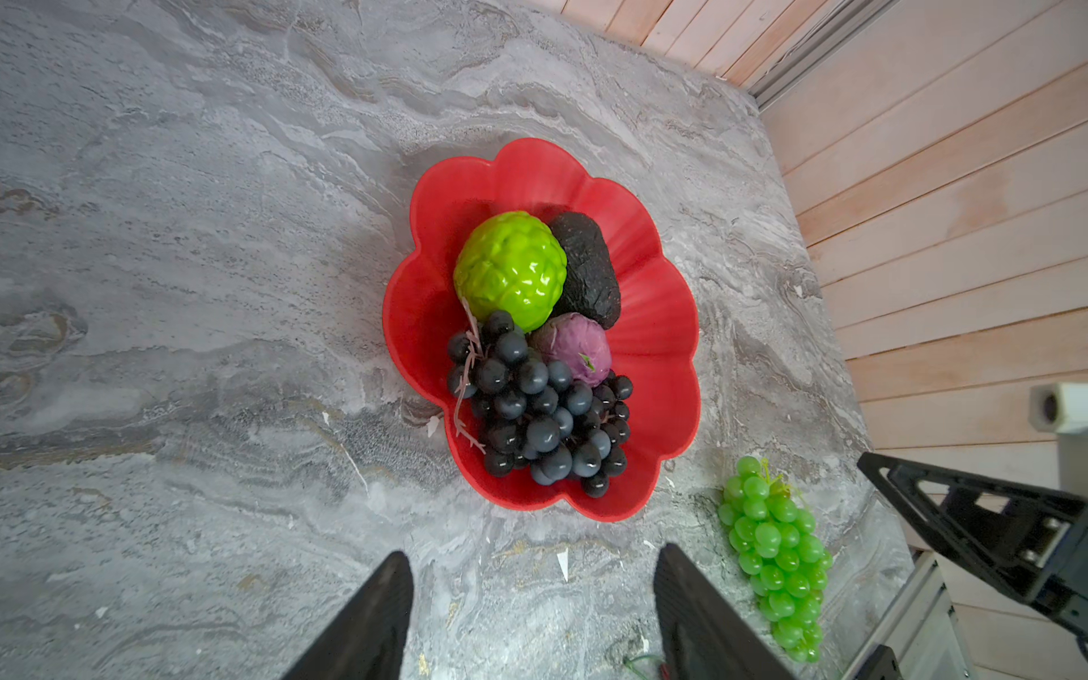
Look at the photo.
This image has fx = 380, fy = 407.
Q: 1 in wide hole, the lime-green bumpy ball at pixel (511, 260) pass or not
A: no
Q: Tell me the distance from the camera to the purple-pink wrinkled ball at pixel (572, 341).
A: Its depth is about 10.0 in.
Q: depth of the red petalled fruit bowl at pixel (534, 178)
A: Estimated at 11.5 in.
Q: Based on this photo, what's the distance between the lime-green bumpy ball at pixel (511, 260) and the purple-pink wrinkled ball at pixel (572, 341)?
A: Just about 2.6 in.
